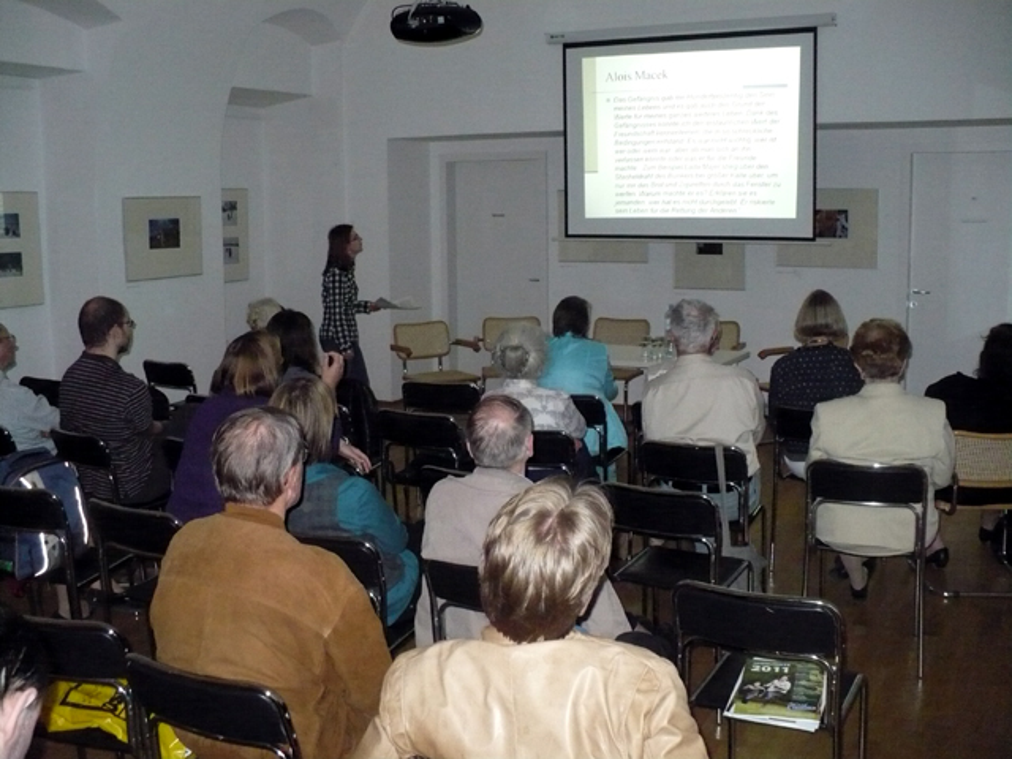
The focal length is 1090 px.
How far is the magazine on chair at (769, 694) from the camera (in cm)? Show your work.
Endpoints: (733, 689), (825, 705)
Physical size: about 24.7 cm
Size in pixels = sqrt((825 - 733)^2 + (705 - 689)^2) = 93 px
Distance = focal length * physical size / size in pixels = 1090 * 24.7 / 93 = 289.5 cm
